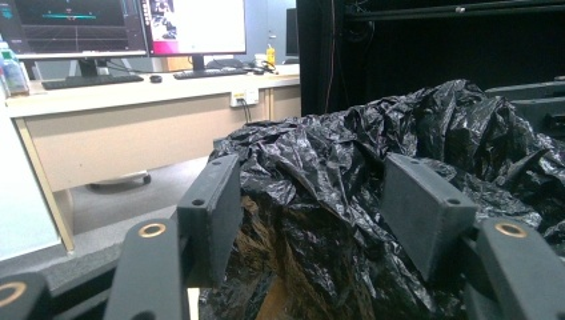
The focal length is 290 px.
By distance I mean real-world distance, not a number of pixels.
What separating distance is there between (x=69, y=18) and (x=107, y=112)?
0.559m

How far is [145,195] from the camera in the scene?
1.844m

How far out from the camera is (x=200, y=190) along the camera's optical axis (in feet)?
0.264

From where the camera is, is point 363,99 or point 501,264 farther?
point 363,99

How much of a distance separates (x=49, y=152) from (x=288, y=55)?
71.32 inches

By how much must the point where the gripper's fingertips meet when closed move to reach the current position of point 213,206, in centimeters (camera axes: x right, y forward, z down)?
(-2.7, -4.0, 0.4)

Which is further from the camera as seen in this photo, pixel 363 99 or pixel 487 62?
pixel 363 99

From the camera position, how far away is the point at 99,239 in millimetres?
1457

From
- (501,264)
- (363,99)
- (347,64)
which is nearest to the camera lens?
(501,264)

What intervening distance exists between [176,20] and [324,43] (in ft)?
2.814

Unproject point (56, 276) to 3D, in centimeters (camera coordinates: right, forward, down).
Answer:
(-97.8, 123.8, 50.2)

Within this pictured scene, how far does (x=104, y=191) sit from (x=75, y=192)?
0.582 feet

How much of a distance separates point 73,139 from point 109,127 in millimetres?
149

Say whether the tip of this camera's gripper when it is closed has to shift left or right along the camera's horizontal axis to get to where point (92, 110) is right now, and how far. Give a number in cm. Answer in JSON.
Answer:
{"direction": "left", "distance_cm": 84.0}

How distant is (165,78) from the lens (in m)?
1.607

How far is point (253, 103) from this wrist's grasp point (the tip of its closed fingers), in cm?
159.1

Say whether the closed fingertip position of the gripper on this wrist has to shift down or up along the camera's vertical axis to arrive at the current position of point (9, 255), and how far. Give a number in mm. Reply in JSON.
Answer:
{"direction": "down", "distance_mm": 405}

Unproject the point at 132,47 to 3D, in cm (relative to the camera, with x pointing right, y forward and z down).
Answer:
(-82.6, 157.5, -61.9)

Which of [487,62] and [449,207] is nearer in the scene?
[449,207]

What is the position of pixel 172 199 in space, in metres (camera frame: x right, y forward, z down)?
(-0.691, 1.804, 0.244)

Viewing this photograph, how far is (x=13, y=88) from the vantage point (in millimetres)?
1131

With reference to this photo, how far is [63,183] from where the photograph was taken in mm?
1299

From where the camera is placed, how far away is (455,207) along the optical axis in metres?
0.073

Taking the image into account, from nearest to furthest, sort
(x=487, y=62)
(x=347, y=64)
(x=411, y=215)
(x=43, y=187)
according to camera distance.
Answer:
(x=411, y=215) → (x=487, y=62) → (x=43, y=187) → (x=347, y=64)

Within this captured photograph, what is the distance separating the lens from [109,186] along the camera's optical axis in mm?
1942

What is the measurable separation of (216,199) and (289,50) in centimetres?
254.8

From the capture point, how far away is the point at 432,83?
1318 millimetres
